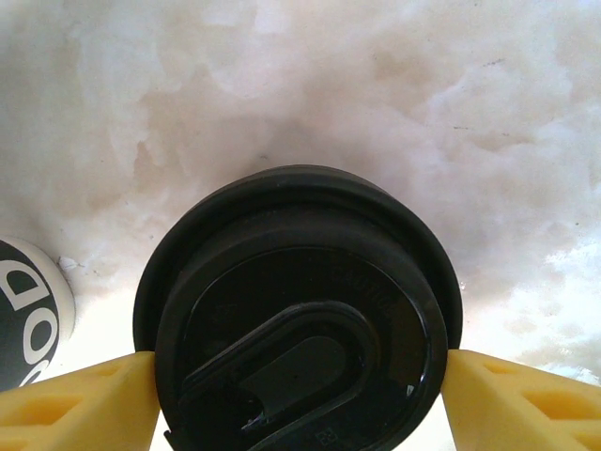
[request] Which direction, left or right as seen in the image, should the lettered cup at <26, 315> be nudged to get it farther from the takeout coffee at <300, 310>?
A. right
B. left
[reply] B
[request] If the gripper needs to reach the lettered cup at <26, 315>, does it go right or left from the camera's viewpoint?
A. right
B. left
[reply] B
